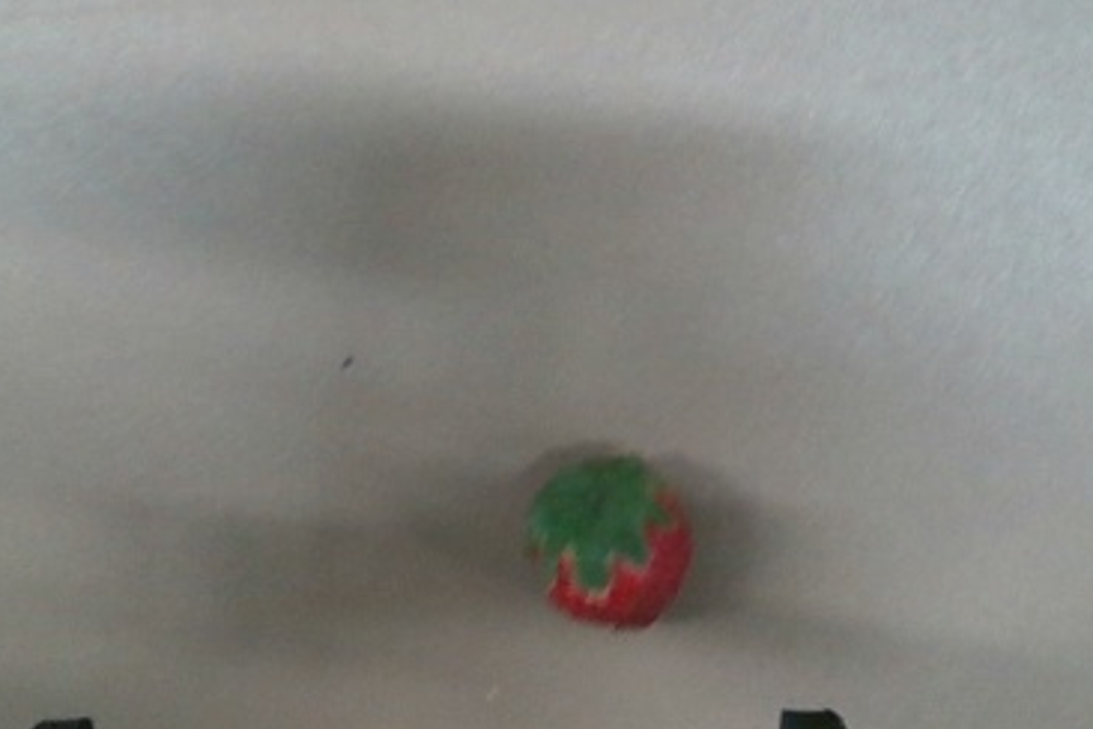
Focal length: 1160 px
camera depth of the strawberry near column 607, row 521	21 centimetres
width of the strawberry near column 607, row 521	3 centimetres
